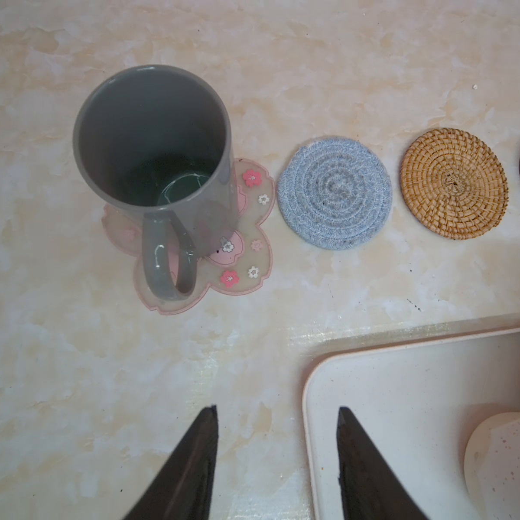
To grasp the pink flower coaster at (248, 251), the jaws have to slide left.
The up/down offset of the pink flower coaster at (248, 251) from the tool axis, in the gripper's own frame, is 1.1 inches down.
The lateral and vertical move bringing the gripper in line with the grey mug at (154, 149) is 3.6 inches to the left and 2.2 inches up.
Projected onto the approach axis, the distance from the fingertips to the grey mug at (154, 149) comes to 6.3 inches.
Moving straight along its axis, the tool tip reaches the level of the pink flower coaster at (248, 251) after 6.8 inches.
